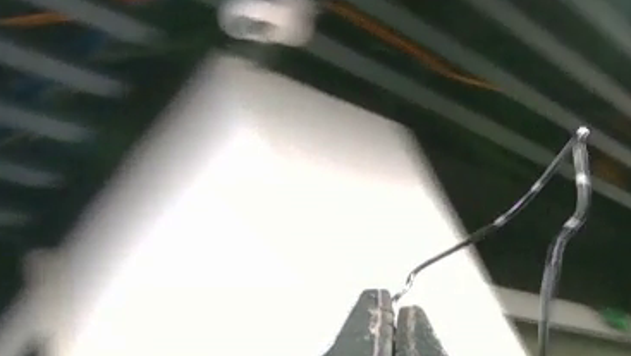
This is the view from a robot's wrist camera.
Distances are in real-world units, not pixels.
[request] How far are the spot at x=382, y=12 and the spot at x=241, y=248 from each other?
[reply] 0.60 metres
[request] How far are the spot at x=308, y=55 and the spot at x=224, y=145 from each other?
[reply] 0.27 metres
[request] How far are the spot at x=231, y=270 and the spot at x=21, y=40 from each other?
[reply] 0.59 metres
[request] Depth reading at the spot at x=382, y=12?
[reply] 1.65 metres
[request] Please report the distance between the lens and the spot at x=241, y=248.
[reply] 1.58 metres
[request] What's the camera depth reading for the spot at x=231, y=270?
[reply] 1.57 metres
